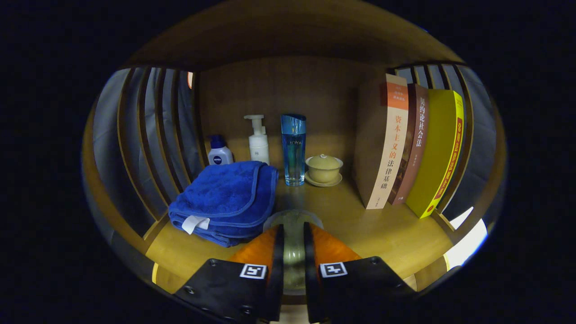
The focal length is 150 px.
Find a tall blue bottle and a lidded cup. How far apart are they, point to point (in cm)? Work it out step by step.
Tall blue bottle: at (294, 150), depth ~ 32.4 cm
Lidded cup: at (323, 167), depth ~ 31.4 cm
Gap across the image ~ 7.7 cm
Depth gap = 32.4 - 31.4 = 1.0 cm
Straight-line distance = sqrt(gap across the image**2 + depth gap**2) = sqrt(7.7**2 + 1.0**2) = 7.8 cm
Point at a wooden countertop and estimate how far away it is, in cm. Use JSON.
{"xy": [382, 229], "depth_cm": 19.8}
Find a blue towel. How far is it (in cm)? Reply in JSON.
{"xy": [227, 200], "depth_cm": 19.9}
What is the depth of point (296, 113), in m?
0.347
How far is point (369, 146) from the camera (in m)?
0.263
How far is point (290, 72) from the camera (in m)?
0.299
